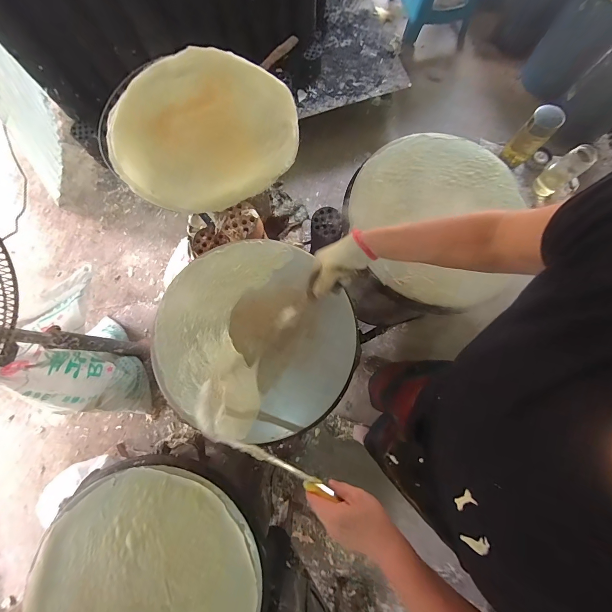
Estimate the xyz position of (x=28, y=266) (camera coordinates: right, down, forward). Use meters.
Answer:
(-1.311, -0.185, 1.457)

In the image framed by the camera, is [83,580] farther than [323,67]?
No

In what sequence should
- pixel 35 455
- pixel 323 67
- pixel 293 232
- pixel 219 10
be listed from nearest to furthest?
pixel 293 232
pixel 219 10
pixel 35 455
pixel 323 67

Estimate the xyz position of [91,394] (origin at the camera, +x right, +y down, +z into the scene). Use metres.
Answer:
(-0.720, 0.297, 1.034)

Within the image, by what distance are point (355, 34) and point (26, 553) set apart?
2.747 metres

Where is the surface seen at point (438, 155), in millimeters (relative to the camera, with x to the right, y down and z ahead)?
(301, -343, 701)

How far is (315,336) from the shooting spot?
23.08 inches

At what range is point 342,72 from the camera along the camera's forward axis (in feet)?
4.883

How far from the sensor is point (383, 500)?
4.092ft

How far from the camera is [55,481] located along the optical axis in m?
1.190

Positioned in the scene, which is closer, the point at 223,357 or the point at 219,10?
the point at 223,357

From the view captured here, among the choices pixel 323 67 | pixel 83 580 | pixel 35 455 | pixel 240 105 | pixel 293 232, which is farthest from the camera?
pixel 323 67

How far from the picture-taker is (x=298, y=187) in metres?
1.521

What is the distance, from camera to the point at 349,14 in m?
1.559

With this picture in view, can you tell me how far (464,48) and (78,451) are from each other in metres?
2.782

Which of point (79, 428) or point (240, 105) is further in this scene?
point (79, 428)

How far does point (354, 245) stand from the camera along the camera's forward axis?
51.2 cm

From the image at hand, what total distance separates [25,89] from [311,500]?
6.482 ft

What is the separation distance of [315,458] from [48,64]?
1748 millimetres

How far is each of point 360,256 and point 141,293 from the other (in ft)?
4.094

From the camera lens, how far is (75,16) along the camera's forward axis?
3.346ft

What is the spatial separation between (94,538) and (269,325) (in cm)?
47.0

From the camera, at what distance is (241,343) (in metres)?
0.581
